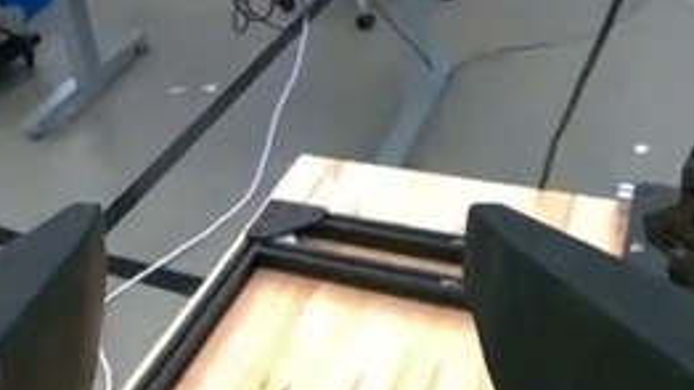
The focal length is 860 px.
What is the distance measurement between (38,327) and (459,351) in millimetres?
653

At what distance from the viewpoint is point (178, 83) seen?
9.884 feet

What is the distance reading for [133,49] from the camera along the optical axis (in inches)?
127.20

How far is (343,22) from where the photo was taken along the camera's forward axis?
3308 millimetres

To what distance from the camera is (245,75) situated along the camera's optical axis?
2997mm

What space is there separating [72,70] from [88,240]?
306.2 cm

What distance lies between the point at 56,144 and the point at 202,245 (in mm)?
794

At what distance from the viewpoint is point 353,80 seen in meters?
2.908

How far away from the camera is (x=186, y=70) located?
10.121ft

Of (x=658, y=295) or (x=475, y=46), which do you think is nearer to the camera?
(x=658, y=295)

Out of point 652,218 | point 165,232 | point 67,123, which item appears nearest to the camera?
point 652,218

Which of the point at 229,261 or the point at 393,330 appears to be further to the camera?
the point at 229,261

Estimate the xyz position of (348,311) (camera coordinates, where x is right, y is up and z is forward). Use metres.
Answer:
(-0.002, -0.098, 0.754)

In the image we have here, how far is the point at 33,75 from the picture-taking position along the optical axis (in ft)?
10.319

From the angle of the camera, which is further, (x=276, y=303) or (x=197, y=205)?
(x=197, y=205)

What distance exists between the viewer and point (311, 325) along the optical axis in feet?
2.441

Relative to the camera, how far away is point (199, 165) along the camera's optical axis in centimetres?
255.5

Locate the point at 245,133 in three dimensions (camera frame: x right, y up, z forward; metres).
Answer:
(-0.328, 0.193, 2.697)

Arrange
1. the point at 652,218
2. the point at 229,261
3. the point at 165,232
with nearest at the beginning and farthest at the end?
the point at 652,218 < the point at 229,261 < the point at 165,232

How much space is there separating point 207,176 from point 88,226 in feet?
8.024

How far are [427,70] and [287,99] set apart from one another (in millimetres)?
472

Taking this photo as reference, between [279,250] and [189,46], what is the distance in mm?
2590

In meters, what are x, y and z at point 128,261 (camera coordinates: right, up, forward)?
(-0.570, -0.172, 2.198)
